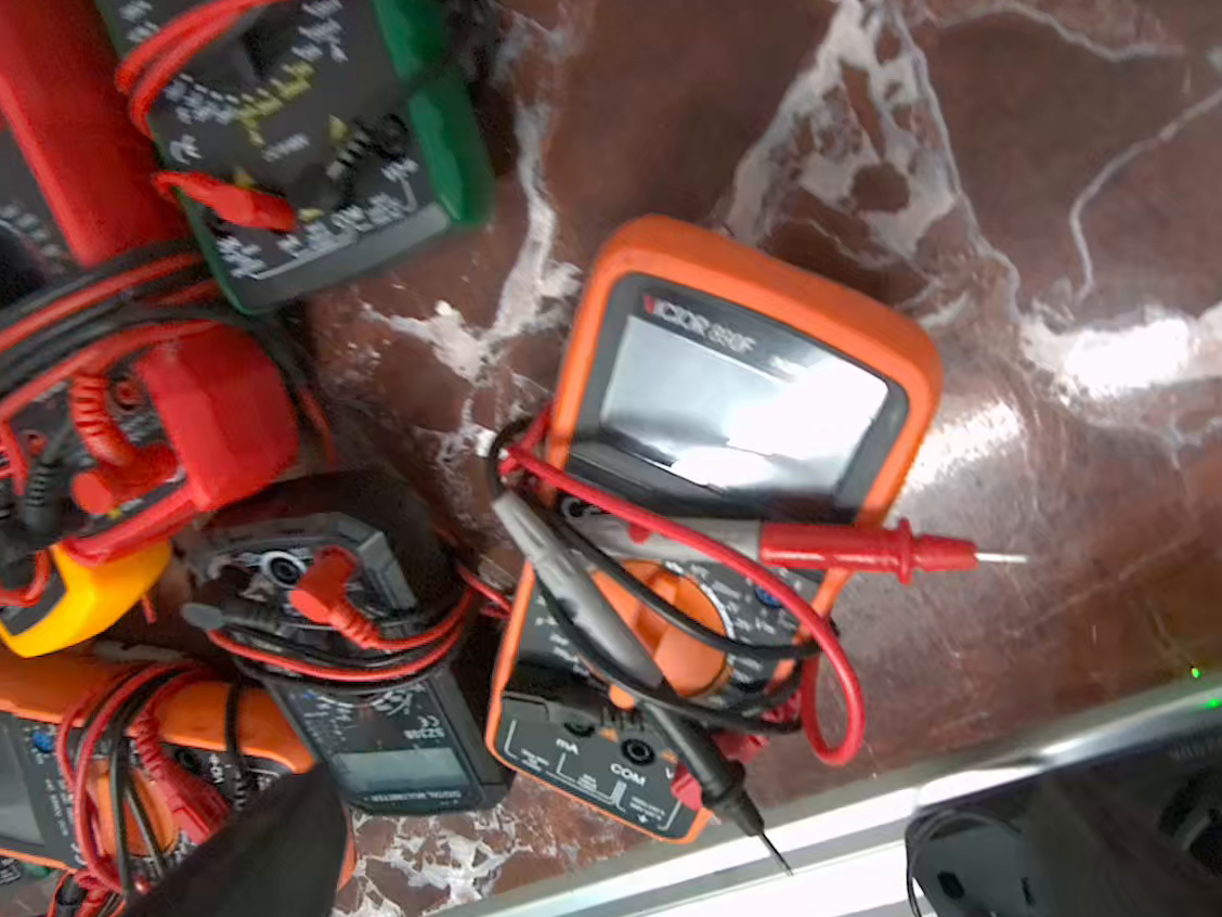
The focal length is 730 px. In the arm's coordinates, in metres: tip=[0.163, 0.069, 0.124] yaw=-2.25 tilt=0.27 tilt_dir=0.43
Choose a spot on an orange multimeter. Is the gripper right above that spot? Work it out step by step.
Orange multimeter: at (720, 499)
Going straight down, the gripper lands at: (767, 494)
Error right in the image ≈ -0.011 m
Error up in the image ≈ -0.002 m
Image right, in the arm's axes = (cos(yaw), sin(yaw)) = (cos(-2.25), sin(-2.25)) = (-0.628, -0.778)
Image up, in the arm's axes = (-sin(yaw), cos(yaw)) = (0.778, -0.628)
Move = error right × image right + error up × image up = -0.011 × (-0.628, -0.778) + (-0.002) × (0.778, -0.628) = (0.005, 0.010) m
Goal = tip + move = (0.163, 0.069) + (0.005, 0.010) = (0.168, 0.079) m
Distance to move = √(0.005² + 0.010²) = 0.011 m
Lined up (within 0.02 m)? 0.011 < 0.02, so yes
